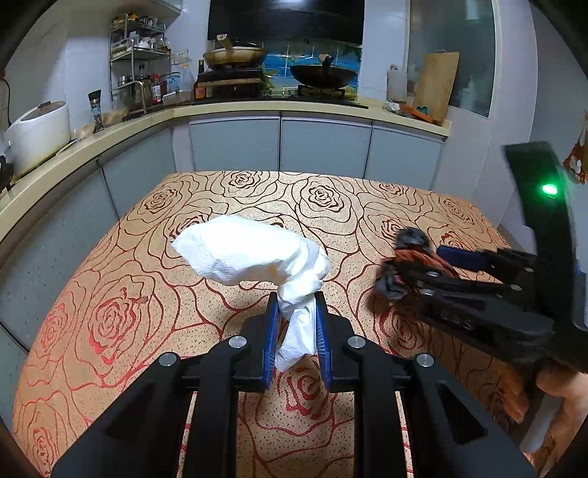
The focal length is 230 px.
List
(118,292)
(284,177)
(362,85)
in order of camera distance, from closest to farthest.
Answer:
(118,292) < (284,177) < (362,85)

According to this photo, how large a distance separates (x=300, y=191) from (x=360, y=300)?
20.7 centimetres

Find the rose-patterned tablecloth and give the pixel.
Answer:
(147, 294)

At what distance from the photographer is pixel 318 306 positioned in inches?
4.04

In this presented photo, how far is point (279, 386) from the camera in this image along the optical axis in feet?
0.425

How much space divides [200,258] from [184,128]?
2.913ft

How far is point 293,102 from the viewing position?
71.7cm

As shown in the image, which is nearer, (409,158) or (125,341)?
(125,341)

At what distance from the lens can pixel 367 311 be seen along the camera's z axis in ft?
0.591

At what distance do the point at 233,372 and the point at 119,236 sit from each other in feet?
0.935

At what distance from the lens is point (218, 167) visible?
2.818 ft

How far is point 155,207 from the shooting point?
0.298 meters

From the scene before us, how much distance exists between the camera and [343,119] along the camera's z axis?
764 millimetres

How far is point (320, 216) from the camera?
0.291 metres

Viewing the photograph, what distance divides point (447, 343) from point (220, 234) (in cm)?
19.7

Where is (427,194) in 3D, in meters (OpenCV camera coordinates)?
(0.259, -0.097, 0.375)

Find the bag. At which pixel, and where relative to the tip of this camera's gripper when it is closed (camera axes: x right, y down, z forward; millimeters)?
(419, 254), offset (107, -26, 40)

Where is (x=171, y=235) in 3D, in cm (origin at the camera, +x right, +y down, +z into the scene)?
(-14.8, -1.0, 24.6)

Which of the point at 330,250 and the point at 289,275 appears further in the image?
the point at 330,250

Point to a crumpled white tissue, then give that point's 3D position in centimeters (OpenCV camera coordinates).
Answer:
(250, 254), at (-1.9, 0.4, 9.8)
